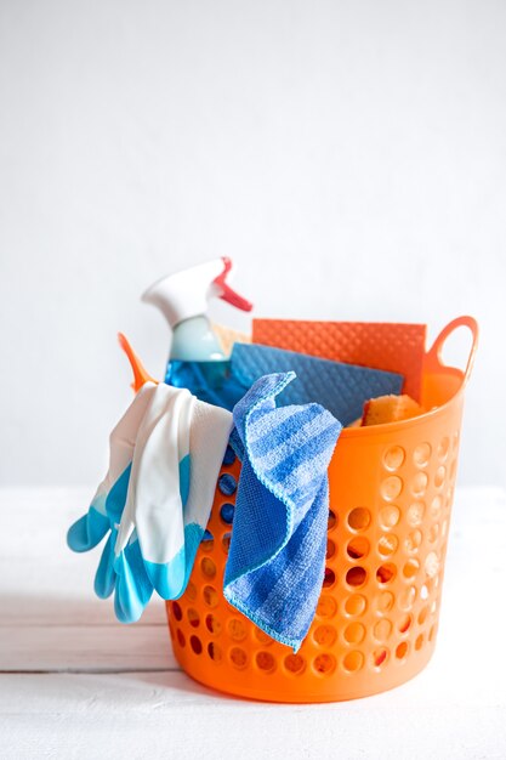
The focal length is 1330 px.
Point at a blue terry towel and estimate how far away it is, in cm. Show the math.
Location: (279, 510)
Edges: (277, 639), (284, 374)
Span in the image = sqrt((284 - 277)^2 + (639 - 374)^2) = 265 px
True span ≈ 20.4 cm
Depth = focal length * true span / span in the image = 1330 * 20.4 / 265 = 102.4 cm
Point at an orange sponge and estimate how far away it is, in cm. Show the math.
Location: (390, 409)
Edges: (362, 415), (421, 407)
Span in the image = sqrt((421 - 362)^2 + (415 - 407)^2) = 60 px
True span ≈ 5.5 cm
Depth = focal length * true span / span in the image = 1330 * 5.5 / 60 = 121.9 cm
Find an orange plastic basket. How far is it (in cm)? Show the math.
Location: (357, 565)
Edges: (244, 696), (477, 328)
Span in the image = sqrt((477 - 244)^2 + (696 - 328)^2) = 436 px
True span ≈ 36.6 cm
Depth = focal length * true span / span in the image = 1330 * 36.6 / 436 = 111.6 cm
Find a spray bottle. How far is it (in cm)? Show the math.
Location: (197, 329)
Edges: (191, 267), (208, 402)
Span in the image = sqrt((208 - 191)^2 + (402 - 267)^2) = 136 px
True span ≈ 13.3 cm
Depth = focal length * true span / span in the image = 1330 * 13.3 / 136 = 130.1 cm
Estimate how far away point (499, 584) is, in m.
1.37
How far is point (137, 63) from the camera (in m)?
1.60
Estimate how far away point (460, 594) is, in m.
1.34
